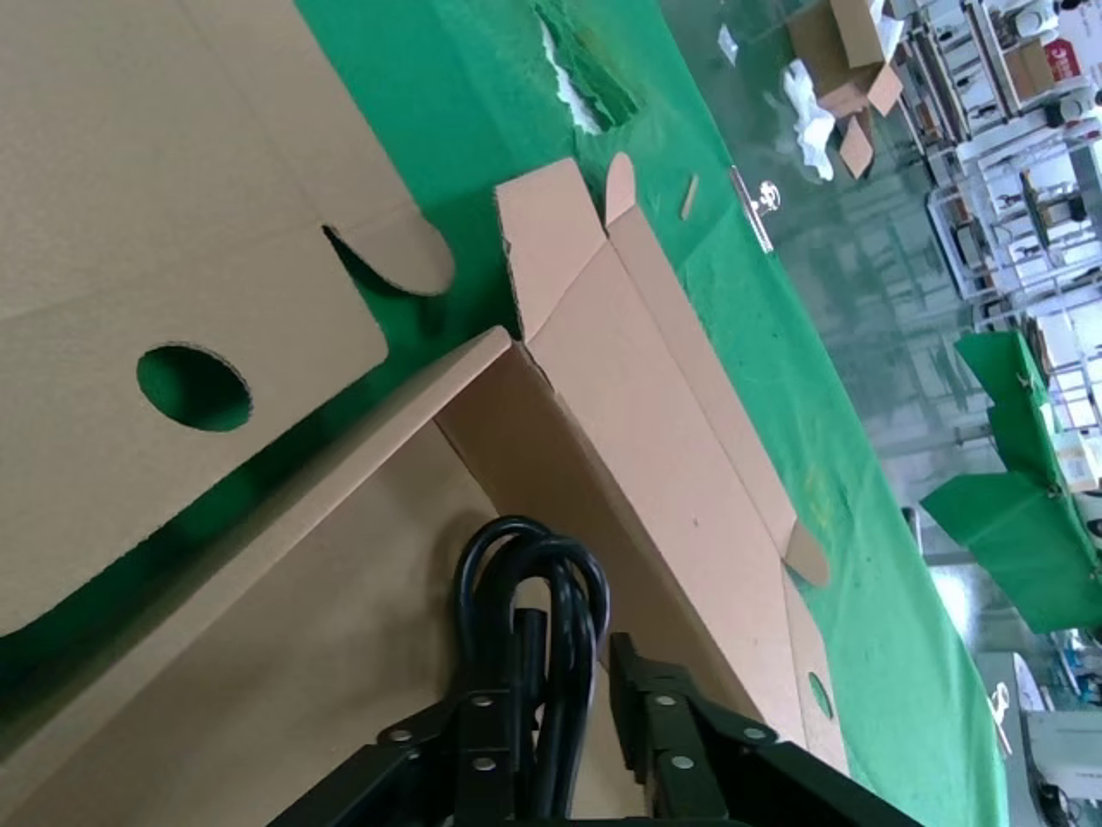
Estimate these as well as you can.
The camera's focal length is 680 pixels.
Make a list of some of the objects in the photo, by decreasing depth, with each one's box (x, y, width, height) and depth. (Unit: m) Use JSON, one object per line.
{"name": "small brown cardboard box", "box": [1004, 40, 53, 62], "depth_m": 5.578}
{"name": "open brown cardboard box", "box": [787, 0, 115, 177], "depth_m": 3.554}
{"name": "white plastic bag", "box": [783, 60, 52, 121], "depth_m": 3.457}
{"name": "green cloth", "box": [923, 472, 179, 160], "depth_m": 1.996}
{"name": "metal clamp", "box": [730, 165, 50, 88], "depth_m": 0.569}
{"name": "green cloth", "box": [0, 0, 1007, 827], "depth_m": 0.311}
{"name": "open brown cardboard box", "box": [0, 155, 845, 670], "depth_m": 0.263}
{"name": "open brown cardboard box", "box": [0, 0, 453, 634], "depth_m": 0.174}

